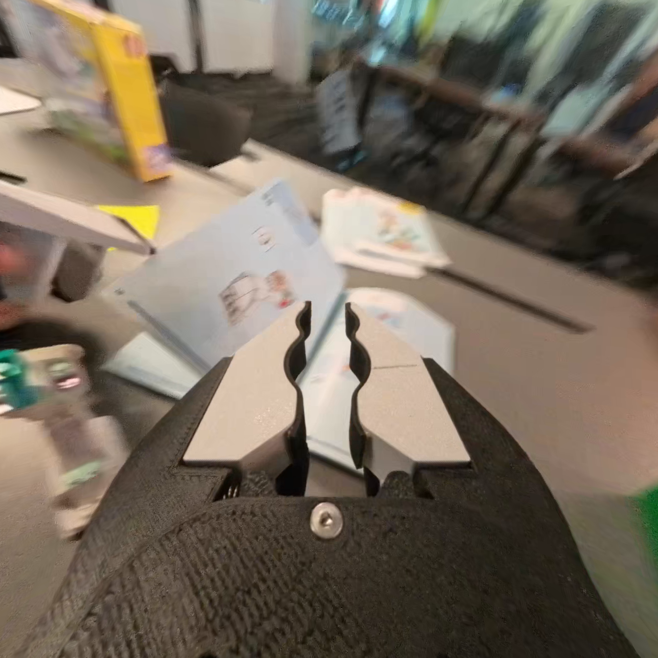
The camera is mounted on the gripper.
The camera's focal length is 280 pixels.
Operator: What depth would a depth sensor at the camera report for the spot at (302, 590) (cm)? Number only.
Robot: 4
Operator: Let me know the depth of the yellow sheet @ (139, 217). [cm] Number only.
Robot: 31
Operator: Please tell me the depth of the spot at (324, 66) as seen from the camera. [cm] Number only.
Robot: 444
Operator: In this picture, how far from the camera is the yellow set box @ (125, 92) (cm)? Number only.
Robot: 29
